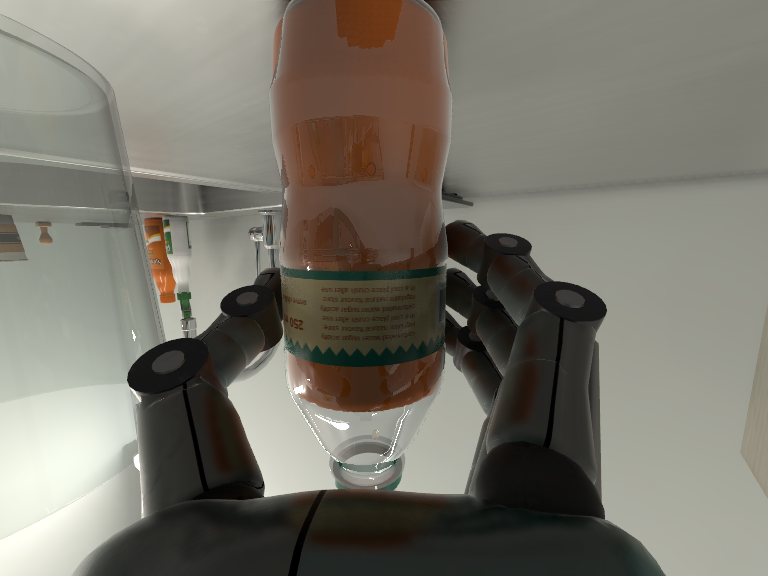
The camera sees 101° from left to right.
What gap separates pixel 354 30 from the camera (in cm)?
7.5

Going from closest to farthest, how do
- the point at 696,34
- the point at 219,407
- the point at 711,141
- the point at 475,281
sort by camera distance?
the point at 219,407 → the point at 696,34 → the point at 711,141 → the point at 475,281

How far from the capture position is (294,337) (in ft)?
0.309

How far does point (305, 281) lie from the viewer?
3.45 inches

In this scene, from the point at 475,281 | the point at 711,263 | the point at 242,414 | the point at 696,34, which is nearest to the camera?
the point at 696,34

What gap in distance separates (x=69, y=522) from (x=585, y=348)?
2.473m

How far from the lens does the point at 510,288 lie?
0.081 m

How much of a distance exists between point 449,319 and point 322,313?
58 millimetres

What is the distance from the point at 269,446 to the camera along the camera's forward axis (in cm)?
96.3

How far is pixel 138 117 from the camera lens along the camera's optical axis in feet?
0.540

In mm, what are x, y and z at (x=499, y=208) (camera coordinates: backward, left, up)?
(-484, -177, 122)

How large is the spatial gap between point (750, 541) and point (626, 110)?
538mm

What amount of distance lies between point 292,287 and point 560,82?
13.7 cm

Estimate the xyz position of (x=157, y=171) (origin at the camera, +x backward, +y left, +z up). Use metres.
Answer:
(-0.291, 0.209, 0.108)

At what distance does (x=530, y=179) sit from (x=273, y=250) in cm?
53.6

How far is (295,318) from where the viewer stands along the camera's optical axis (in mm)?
93

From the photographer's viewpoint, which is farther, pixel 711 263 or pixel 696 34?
pixel 711 263

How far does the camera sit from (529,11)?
0.294 feet

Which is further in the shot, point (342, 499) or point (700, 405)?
point (700, 405)

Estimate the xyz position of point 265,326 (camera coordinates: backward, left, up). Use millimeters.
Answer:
(-100, 38, -12)

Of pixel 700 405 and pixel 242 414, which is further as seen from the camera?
pixel 242 414

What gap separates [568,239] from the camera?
0.437m

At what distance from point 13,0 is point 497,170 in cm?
30.5
